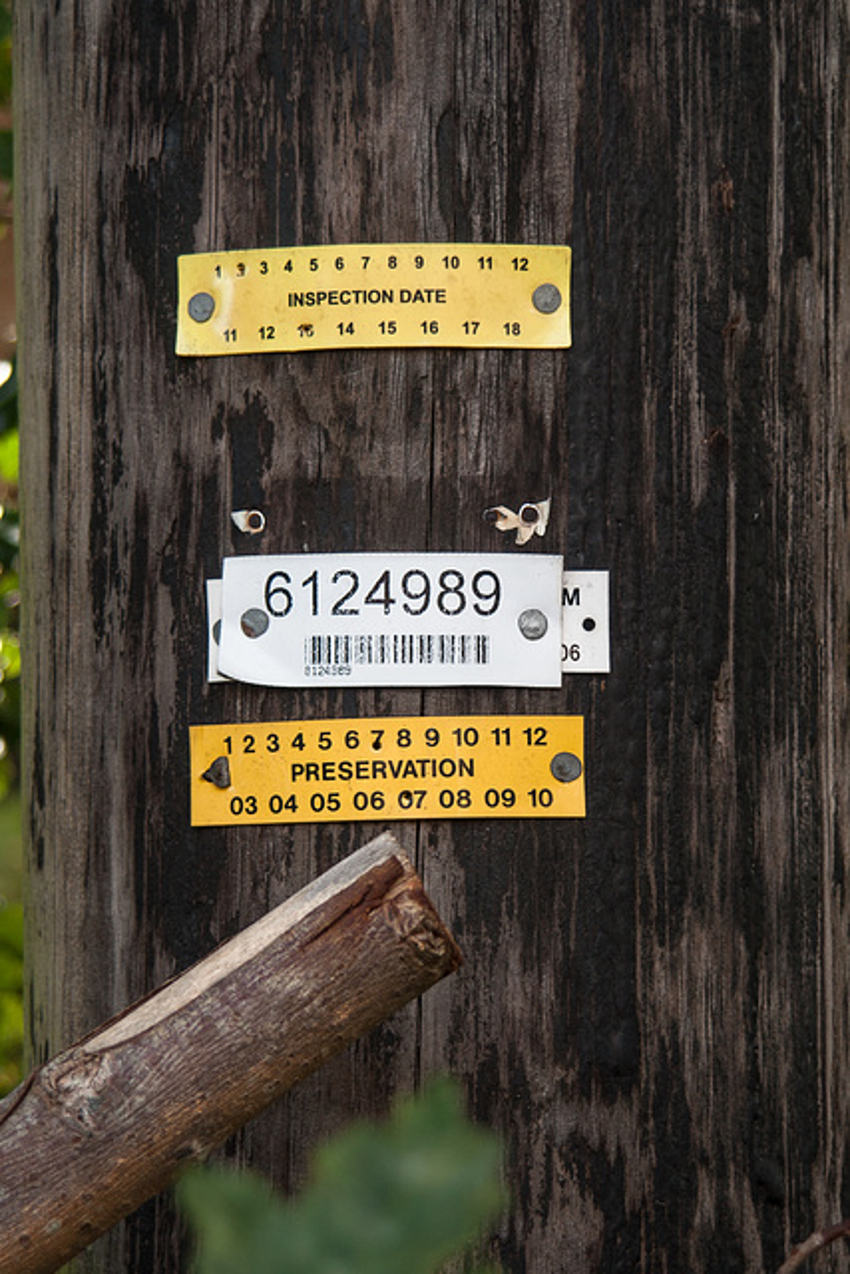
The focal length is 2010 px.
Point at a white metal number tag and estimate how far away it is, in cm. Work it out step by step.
Pixel: (391, 618)
Edge pixels: (223, 618), (558, 618)
Apparent span = 558 - 223 = 335 px
True span ≈ 8.6 cm
Distance from the camera = focal length · true span / apparent span = 2010 · 8.6 / 335 = 51.6 cm
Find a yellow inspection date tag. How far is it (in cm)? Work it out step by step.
Pixel: (373, 299)
Edge pixels: (178, 303), (568, 291)
Apparent span = √((568 - 178)² + (303 - 291)²) = 390 px
True span ≈ 10.0 cm
Distance from the camera = focal length · true span / apparent span = 2010 · 10.0 / 390 = 51.5 cm
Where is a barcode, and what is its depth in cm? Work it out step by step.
Pixel: (397, 649)
Edge pixels: (305, 649), (488, 647)
Apparent span = √((488 - 305)² + (649 - 647)²) = 183 px
True span ≈ 4.7 cm
Distance from the camera = focal length · true span / apparent span = 2010 · 4.7 / 183 = 51.6 cm
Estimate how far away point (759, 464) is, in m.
0.523
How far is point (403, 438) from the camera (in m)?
0.515
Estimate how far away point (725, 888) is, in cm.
51.3
